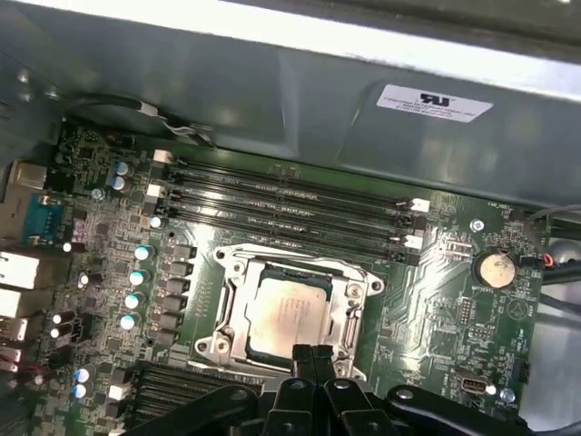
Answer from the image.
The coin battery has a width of 0.023 m.
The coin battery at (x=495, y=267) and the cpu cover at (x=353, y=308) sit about 0.085 m from each other.
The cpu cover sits 0.207 m from the camera.
